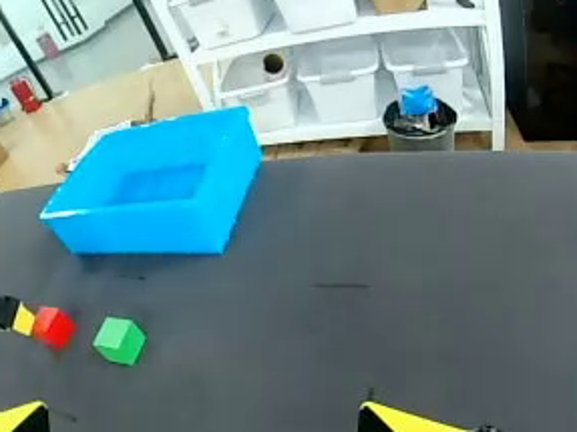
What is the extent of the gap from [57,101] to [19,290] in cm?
401.7

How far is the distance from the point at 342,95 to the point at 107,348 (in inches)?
53.44

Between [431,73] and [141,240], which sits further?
[431,73]

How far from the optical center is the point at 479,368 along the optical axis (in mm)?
258

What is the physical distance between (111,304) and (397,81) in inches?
50.35

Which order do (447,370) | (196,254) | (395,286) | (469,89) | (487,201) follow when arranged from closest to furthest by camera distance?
(447,370) → (395,286) → (487,201) → (196,254) → (469,89)

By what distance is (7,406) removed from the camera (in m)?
0.327

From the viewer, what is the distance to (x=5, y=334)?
406mm

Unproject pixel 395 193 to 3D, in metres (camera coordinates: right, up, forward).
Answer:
(0.105, 0.023, 0.409)

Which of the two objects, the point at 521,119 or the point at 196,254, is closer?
the point at 196,254

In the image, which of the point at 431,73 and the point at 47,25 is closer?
the point at 431,73

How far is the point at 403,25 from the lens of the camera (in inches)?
48.92

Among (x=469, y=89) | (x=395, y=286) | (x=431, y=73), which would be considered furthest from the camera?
(x=469, y=89)

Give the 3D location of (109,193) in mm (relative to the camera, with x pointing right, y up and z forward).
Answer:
(-243, 34, 548)

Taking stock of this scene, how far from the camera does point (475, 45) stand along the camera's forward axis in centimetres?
149.0

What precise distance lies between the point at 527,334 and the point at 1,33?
4.853m

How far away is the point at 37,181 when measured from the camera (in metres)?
2.429

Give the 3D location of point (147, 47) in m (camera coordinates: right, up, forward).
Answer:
(-1.173, 1.514, 3.387)

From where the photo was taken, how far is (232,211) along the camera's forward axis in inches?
16.86

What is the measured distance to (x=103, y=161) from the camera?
1.765 feet

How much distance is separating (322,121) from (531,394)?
1462 mm

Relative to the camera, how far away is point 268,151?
1.798 meters

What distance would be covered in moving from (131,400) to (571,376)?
0.340 m
